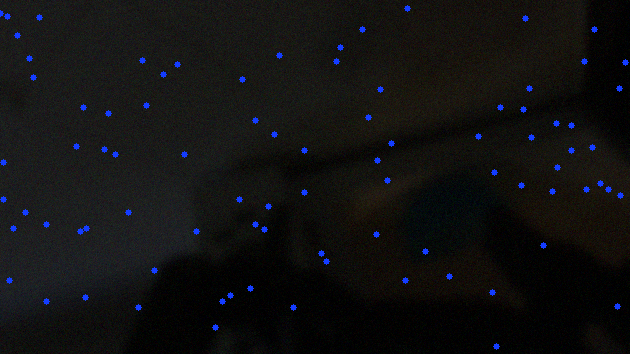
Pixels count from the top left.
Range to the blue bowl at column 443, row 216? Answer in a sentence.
The distance between the lens and the blue bowl at column 443, row 216 is 339 millimeters.
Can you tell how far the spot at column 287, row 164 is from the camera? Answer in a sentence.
The depth of the spot at column 287, row 164 is 361 millimeters.
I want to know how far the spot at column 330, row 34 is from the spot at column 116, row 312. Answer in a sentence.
The spot at column 330, row 34 and the spot at column 116, row 312 sit about 489 millimeters from each other.
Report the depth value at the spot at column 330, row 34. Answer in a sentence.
From where the picture was taken, the spot at column 330, row 34 is about 256 millimeters away.
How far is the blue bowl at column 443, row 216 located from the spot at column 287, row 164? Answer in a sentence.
The distance separating the blue bowl at column 443, row 216 and the spot at column 287, row 164 is roughly 157 millimeters.
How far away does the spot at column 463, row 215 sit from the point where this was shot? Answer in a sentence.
The spot at column 463, row 215 has a depth from the camera of 334 millimeters.
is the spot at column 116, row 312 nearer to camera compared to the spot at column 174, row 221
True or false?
False
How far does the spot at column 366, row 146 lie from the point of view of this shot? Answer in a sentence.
In this image, the depth of the spot at column 366, row 146 is roughly 375 millimeters.
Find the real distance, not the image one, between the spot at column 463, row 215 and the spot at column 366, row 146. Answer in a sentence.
The distance of the spot at column 463, row 215 from the spot at column 366, row 146 is about 116 millimeters.
